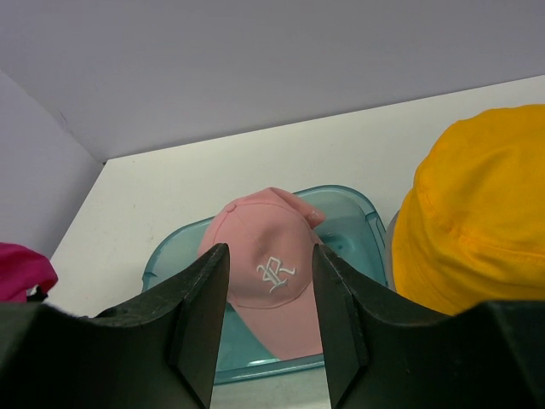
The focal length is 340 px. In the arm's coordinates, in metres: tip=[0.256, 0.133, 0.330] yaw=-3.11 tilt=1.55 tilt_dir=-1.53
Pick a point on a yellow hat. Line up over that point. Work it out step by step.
Yellow hat: at (468, 243)
Going straight down, the gripper lands at: (375, 384)
Offset right in the image ~ 0.105 m
Offset up in the image ~ 0.047 m
Image right, in the arm's axes = (cos(yaw), sin(yaw)) = (cos(-3.11), sin(-3.11)) = (-1.000, -0.032)
Image up, in the arm's axes = (-sin(yaw), cos(yaw)) = (0.032, -1.000)
Move = offset right * image right + offset up * image up = 0.105 * (-1.000, -0.032) + 0.047 * (0.032, -1.000) = (-0.103, -0.050) m
New position = tip + move = (0.256, 0.133) + (-0.103, -0.050) = (0.153, 0.083) m
Length of the move = sqrt((-0.103)**2 + (-0.050)**2) = 0.114 m
Lined up already (within 0.02 m)? 0.114 >= 0.02, so no
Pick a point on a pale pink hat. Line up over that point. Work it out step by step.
Pale pink hat: at (266, 226)
Going straight down, the gripper lands at: (375, 384)
Offset right in the image ~ -0.088 m
Offset up in the image ~ 0.167 m
Image right, in the arm's axes = (cos(yaw), sin(yaw)) = (cos(-3.11), sin(-3.11)) = (-1.000, -0.032)
Image up, in the arm's axes = (-sin(yaw), cos(yaw)) = (0.032, -1.000)
Move = offset right * image right + offset up * image up = -0.088 * (-1.000, -0.032) + 0.167 * (0.032, -1.000) = (0.093, -0.164) m
New position = tip + move = (0.256, 0.133) + (0.093, -0.164) = (0.349, -0.031) m
Length of the move = sqrt(0.093**2 + (-0.164)**2) = 0.189 m
Lined up already (within 0.02 m)? 0.189 >= 0.02, so no
